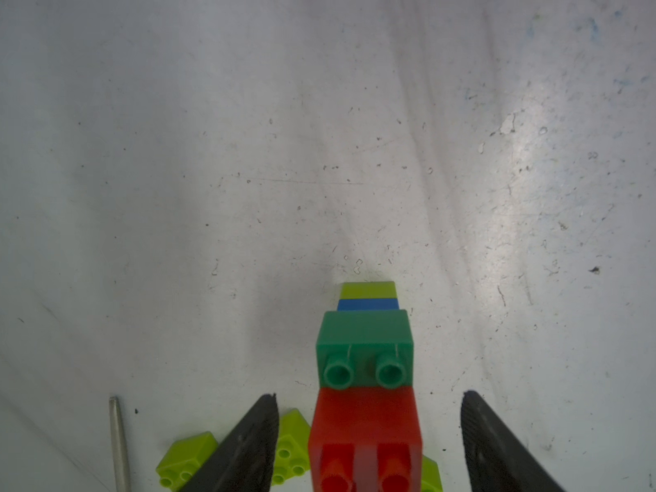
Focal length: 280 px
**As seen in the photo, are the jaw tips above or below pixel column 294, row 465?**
Above

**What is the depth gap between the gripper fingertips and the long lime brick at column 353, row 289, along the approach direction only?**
Approx. 65 millimetres

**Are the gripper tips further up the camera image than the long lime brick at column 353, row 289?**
No

